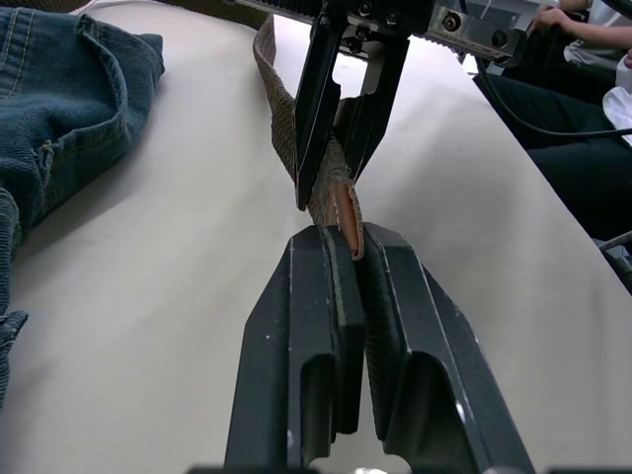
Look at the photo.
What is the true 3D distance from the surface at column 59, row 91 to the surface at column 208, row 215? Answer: That's roughly 11.7 cm.
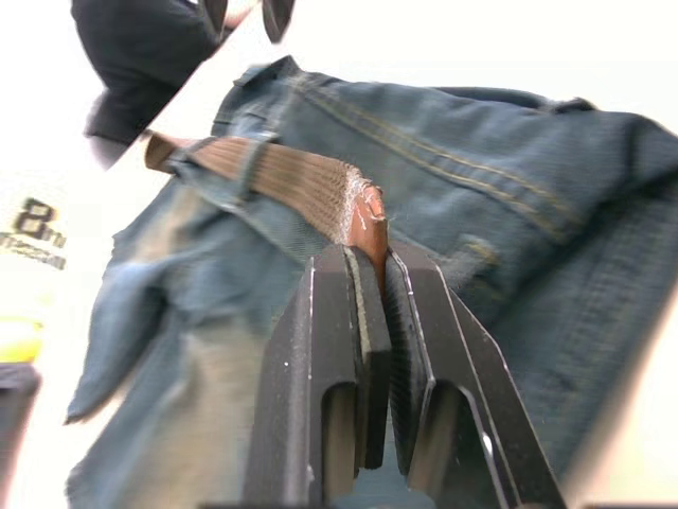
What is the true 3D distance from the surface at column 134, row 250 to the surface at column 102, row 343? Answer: That's roughly 11.8 cm.
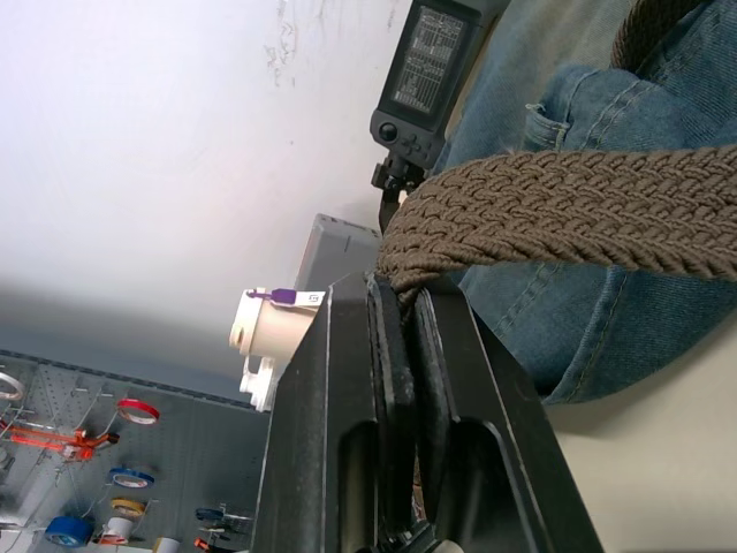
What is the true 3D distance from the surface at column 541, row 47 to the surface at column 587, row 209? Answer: That's roughly 30.3 cm.
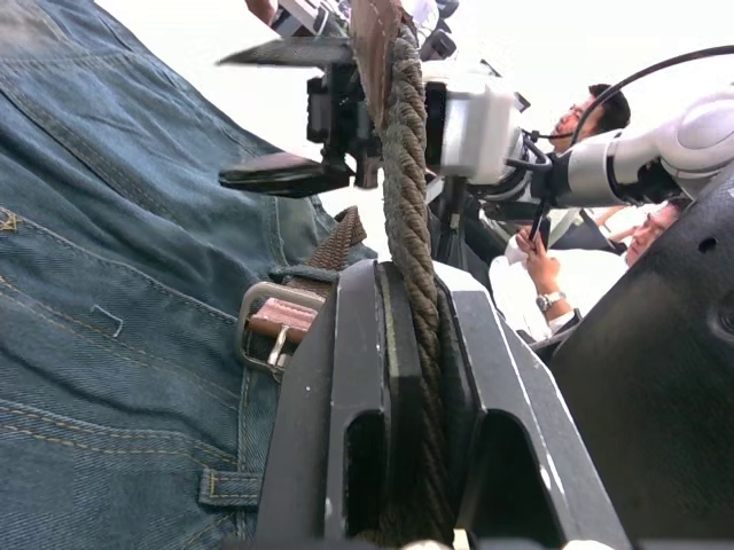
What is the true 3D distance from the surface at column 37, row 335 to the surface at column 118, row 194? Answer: That's roughly 9.3 cm.
